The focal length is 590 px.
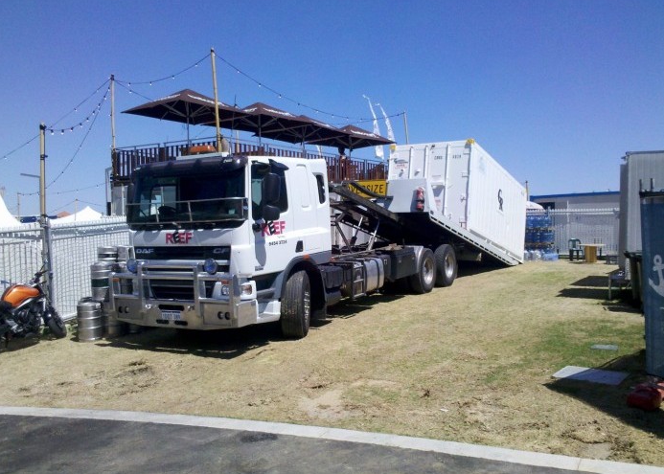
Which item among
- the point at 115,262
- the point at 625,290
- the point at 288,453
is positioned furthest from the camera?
the point at 625,290

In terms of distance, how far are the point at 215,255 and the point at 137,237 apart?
1.50 m

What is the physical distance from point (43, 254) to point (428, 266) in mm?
8504

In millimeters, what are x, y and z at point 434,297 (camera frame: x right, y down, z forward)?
(2345, 1380, 13472)

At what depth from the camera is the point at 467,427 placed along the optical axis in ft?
17.8

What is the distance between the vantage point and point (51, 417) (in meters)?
6.26

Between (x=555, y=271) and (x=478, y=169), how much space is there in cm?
448

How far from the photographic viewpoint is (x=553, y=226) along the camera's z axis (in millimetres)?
23991

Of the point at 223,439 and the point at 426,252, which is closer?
the point at 223,439

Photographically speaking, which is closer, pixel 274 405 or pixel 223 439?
pixel 223 439

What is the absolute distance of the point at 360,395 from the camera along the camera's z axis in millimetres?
6549

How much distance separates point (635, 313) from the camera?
10.4 m

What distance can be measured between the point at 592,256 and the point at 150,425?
18.5m

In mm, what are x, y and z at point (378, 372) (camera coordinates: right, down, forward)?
(591, 1714, 7420)

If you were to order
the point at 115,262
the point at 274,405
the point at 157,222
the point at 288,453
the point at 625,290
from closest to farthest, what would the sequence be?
the point at 288,453 < the point at 274,405 < the point at 157,222 < the point at 115,262 < the point at 625,290

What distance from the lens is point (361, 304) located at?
12.8 metres

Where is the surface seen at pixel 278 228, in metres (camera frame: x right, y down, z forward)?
(-0.82, -0.13, 8.97)

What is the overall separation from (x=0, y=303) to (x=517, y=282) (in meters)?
11.9

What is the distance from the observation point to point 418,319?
35.4 feet

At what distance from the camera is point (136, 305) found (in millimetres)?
8827

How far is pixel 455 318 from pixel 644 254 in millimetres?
5294

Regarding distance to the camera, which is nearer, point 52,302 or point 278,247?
point 278,247

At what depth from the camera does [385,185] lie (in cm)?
1448
